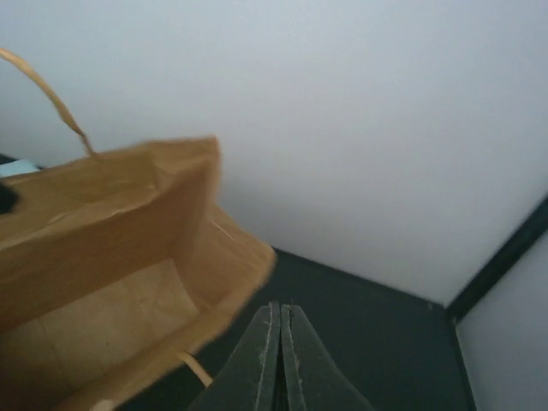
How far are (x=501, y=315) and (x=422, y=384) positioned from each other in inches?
8.11

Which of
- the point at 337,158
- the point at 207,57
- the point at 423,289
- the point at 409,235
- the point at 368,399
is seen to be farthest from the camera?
the point at 423,289

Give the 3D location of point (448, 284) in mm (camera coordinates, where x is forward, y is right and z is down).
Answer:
(723, 386, 170)

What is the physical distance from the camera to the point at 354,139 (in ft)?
1.944

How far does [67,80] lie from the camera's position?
25.89 inches

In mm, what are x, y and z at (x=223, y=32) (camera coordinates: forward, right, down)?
(543, -77, -283)

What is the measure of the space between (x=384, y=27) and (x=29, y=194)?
0.495m

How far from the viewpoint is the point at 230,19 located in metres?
0.529

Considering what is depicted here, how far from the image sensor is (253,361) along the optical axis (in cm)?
6.5

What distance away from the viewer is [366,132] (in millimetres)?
580

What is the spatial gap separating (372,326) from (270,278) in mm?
219

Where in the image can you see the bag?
(110, 247)

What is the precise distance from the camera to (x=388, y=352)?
605 millimetres

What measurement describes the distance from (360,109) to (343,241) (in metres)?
0.286

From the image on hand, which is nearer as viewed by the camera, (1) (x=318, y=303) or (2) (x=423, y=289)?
(1) (x=318, y=303)

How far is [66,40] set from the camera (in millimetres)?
613

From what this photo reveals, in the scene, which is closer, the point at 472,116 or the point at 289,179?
the point at 472,116

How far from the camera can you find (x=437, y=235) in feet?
2.174
